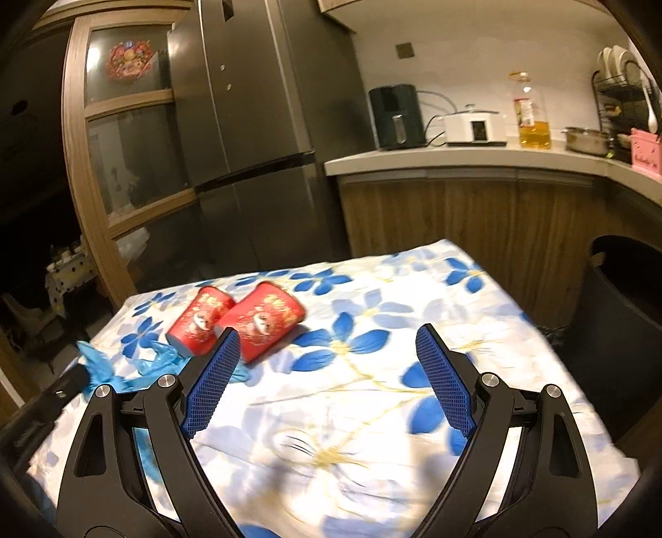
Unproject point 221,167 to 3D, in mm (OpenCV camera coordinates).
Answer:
(-435, -395, 919)

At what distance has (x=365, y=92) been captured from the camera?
1.102 m

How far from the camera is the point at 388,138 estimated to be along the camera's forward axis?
93.8cm

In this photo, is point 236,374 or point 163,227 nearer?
point 236,374

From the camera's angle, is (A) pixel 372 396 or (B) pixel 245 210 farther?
(B) pixel 245 210

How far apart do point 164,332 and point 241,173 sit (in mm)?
729

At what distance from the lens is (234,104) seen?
740 millimetres

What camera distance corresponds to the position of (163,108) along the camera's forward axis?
928 mm

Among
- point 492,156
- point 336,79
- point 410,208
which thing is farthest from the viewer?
point 336,79

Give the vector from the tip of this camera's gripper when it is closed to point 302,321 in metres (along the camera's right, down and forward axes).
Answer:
(-0.031, 0.033, 0.166)

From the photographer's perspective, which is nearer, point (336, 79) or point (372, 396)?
point (372, 396)

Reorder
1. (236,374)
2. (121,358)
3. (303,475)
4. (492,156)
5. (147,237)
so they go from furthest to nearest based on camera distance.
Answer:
(147,237) > (492,156) > (121,358) > (236,374) > (303,475)

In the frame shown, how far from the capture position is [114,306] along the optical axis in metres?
0.828

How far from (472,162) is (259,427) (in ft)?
2.487

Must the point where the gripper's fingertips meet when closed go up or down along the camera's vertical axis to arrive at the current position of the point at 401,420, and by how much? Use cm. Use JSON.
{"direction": "down", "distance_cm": 8.0}

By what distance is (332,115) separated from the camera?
0.852 metres

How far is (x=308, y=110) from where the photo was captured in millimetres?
734

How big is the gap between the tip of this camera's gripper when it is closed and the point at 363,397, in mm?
92

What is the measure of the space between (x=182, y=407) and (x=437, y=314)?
0.280 metres

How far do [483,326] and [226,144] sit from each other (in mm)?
987

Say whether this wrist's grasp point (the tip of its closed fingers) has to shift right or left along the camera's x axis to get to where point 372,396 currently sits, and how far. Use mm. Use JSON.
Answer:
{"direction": "right", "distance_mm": 34}

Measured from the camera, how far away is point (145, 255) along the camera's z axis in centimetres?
100.5

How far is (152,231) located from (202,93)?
69.7 centimetres

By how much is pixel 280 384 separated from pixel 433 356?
164 mm

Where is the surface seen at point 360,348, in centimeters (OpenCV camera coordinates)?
(3.2, 8.3, 23.6)

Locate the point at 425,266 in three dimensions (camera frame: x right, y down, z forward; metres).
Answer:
(0.158, 0.005, 0.388)

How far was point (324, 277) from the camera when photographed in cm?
40.7
